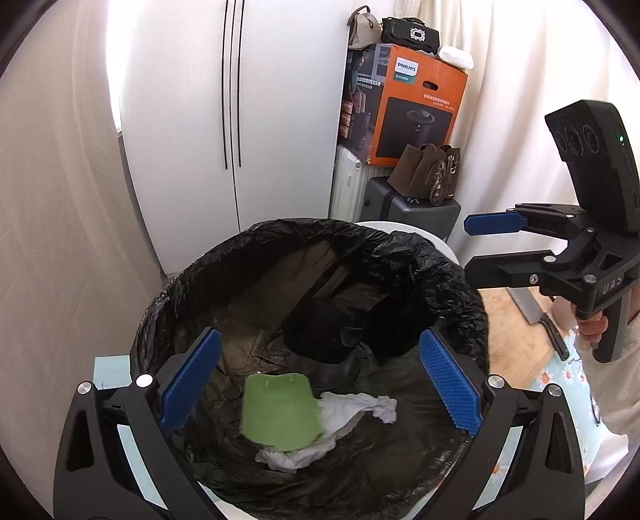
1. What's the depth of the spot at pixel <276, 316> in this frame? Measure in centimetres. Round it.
Depth: 29cm.
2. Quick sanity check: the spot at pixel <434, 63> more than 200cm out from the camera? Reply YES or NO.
NO
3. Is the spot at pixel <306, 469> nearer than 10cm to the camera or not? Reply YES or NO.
NO
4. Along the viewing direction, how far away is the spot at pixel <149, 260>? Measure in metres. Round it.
Estimated at 1.07m.
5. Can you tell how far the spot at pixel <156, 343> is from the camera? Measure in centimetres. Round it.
13cm or so.
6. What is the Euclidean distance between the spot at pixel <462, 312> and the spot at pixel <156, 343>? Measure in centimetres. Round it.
~22cm
